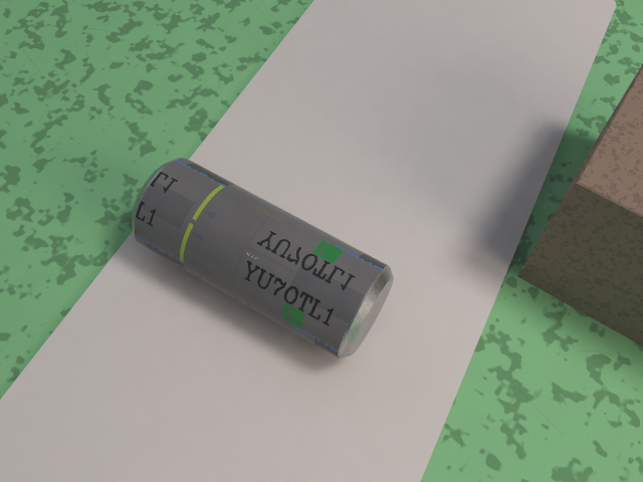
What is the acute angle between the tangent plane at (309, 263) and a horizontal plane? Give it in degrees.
9°.
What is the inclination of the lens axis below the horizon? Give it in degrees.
58°.
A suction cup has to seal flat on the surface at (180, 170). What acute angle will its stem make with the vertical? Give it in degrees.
19°.
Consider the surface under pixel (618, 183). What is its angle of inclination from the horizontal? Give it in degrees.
0°.
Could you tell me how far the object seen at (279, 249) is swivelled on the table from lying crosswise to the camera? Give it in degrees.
31°.
